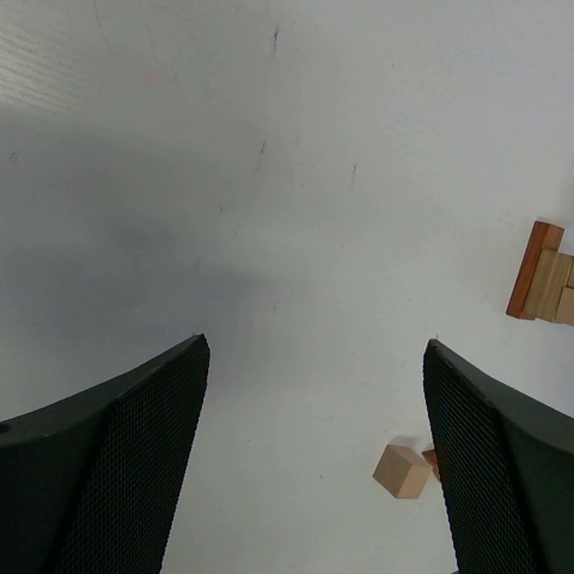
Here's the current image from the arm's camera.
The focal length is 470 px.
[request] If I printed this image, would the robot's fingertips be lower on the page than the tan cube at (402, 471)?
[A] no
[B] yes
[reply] [A]
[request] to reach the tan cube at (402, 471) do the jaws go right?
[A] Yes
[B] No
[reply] [A]
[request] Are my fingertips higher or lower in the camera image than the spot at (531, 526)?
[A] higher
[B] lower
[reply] [A]
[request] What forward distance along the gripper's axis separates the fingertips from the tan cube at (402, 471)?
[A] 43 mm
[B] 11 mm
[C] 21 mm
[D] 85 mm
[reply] [A]
